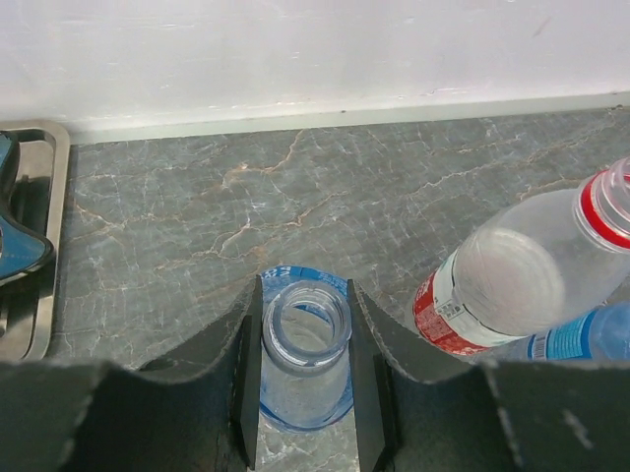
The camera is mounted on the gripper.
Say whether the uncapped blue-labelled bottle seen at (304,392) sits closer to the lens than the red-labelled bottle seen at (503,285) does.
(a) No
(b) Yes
b
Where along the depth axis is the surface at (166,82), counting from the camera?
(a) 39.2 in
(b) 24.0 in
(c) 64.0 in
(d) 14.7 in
d
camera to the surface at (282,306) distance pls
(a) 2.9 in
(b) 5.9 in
b
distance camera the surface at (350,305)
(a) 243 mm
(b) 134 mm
b
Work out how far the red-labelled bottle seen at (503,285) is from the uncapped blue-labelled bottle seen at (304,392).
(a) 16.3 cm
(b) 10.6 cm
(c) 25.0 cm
b
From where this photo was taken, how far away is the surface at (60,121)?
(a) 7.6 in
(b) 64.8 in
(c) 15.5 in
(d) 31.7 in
c
